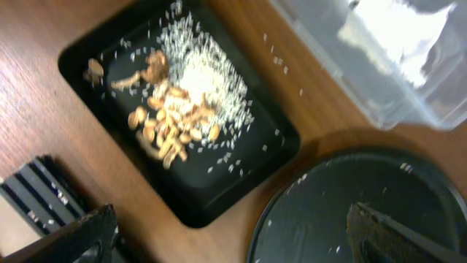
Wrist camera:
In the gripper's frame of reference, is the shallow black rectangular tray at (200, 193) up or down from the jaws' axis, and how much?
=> 149mm down.
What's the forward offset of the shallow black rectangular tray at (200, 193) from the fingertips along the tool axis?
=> 188mm.
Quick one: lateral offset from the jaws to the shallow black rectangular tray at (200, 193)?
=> 47mm left.
